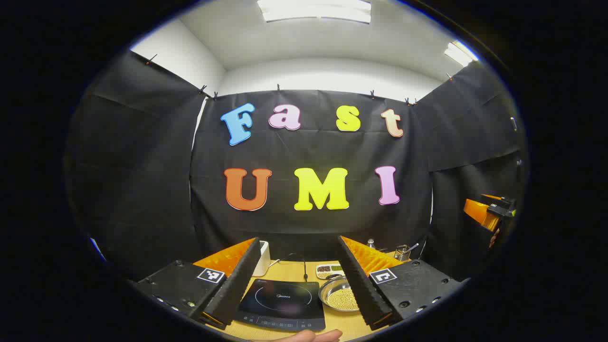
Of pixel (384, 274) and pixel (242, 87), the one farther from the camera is pixel (242, 87).
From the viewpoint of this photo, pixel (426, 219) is 793 mm away.
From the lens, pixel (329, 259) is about 808 mm away.
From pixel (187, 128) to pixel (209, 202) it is 632 mm.
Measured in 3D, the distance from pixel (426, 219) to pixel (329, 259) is 781 mm.
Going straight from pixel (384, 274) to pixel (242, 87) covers 1782 mm.
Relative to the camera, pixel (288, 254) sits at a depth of 814 mm.
